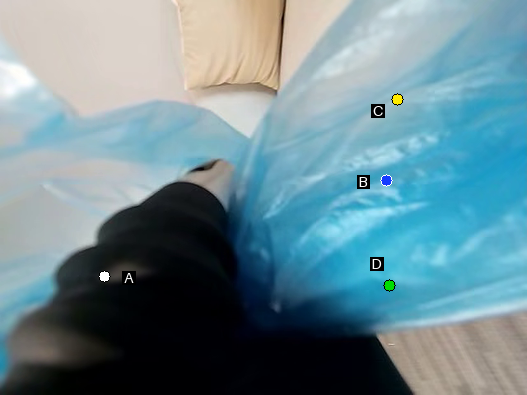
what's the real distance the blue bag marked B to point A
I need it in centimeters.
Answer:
Approximately 10.2cm
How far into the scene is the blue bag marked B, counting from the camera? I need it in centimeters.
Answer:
Approximately 10.1cm
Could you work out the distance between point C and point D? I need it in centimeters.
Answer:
Approximately 8.1cm
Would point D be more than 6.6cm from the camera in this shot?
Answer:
Yes
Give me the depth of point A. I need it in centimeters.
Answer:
Approximately 6.3cm
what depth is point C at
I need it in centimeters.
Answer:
Approximately 11.4cm
